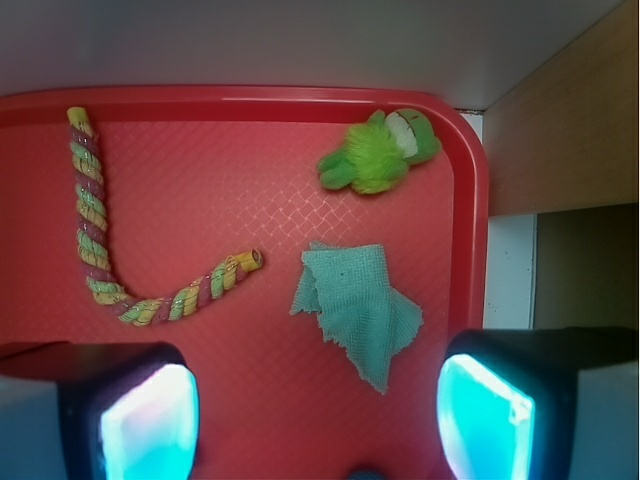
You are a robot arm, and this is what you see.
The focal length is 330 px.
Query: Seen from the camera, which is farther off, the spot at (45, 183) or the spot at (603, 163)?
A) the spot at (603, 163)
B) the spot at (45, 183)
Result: B) the spot at (45, 183)
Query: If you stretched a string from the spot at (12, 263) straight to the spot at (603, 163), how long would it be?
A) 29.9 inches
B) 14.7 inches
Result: B) 14.7 inches
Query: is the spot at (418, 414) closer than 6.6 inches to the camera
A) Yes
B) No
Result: B) No
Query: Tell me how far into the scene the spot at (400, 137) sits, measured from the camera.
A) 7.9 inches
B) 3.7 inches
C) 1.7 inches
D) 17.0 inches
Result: A) 7.9 inches
